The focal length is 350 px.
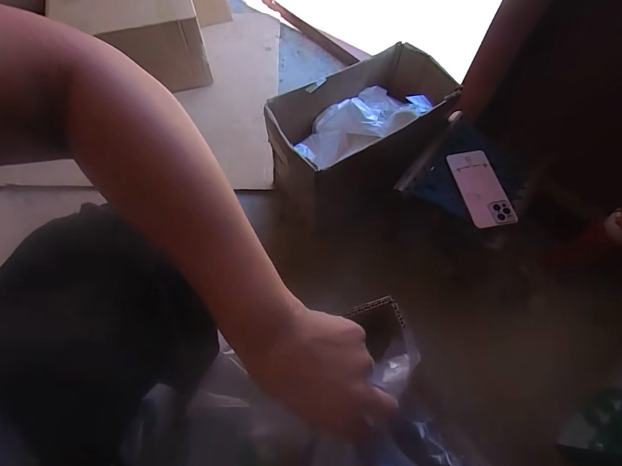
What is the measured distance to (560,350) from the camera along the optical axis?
0.681m

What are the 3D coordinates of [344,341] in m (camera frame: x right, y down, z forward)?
(0.024, 0.079, 0.253)

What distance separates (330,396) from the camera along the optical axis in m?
0.232

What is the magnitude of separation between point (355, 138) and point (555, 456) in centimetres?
70.9

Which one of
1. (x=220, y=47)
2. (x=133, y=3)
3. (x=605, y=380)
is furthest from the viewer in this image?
(x=220, y=47)

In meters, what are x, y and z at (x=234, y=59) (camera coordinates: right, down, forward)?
(-0.230, -0.524, 1.055)

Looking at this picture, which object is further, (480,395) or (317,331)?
(480,395)

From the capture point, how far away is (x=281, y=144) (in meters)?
0.626

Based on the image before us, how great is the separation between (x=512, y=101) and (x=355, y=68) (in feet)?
1.064

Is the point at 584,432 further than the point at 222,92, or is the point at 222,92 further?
the point at 222,92

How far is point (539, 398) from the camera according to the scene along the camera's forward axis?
2.253ft

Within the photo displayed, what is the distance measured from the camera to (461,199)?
62.6 centimetres

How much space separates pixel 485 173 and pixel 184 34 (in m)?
0.738

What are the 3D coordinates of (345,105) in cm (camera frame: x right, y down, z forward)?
(6.8, -24.8, 68.2)

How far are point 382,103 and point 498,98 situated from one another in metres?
0.235

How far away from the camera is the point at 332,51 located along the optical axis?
107.4 cm

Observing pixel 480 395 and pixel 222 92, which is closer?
pixel 480 395

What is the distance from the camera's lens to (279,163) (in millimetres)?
715

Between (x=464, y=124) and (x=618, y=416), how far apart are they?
0.569 m

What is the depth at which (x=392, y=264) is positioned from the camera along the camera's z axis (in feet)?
2.595

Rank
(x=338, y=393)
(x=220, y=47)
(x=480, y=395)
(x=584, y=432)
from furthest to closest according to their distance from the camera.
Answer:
(x=220, y=47) → (x=480, y=395) → (x=584, y=432) → (x=338, y=393)

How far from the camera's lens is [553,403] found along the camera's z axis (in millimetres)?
673

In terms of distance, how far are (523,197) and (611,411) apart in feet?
1.206
